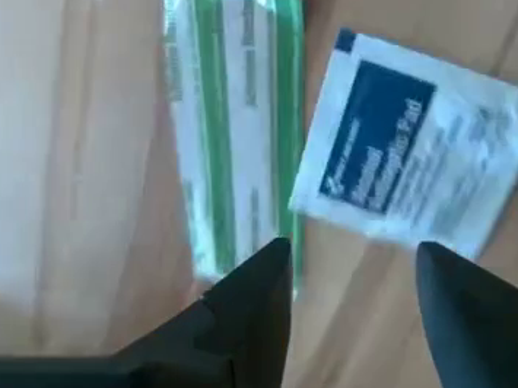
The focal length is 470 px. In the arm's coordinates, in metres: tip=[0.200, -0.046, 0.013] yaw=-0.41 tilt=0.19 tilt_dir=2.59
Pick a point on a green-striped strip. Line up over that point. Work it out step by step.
Green-striped strip: at (221, 110)
Going straight down, the gripper lands at: (371, 231)
Error right in the image ≈ -0.040 m
Error up in the image ≈ 0.033 m
Image right, in the arm's axes = (cos(yaw), sin(yaw)) = (cos(-0.41), sin(-0.41)) = (0.917, -0.399)
Image up, in the arm's axes = (-sin(yaw), cos(yaw)) = (0.399, 0.917)
Move = error right × image right + error up × image up = -0.040 × (0.917, -0.399) + 0.033 × (0.399, 0.917) = (-0.024, 0.046) m
Goal = tip + move = (0.200, -0.046) + (-0.024, 0.046) = (0.176, 0.000) m
Distance to move = √((-0.024)² + 0.046²) = 0.052 m
Lined up already (within 0.02 m)? 0.052 ≥ 0.02, so no
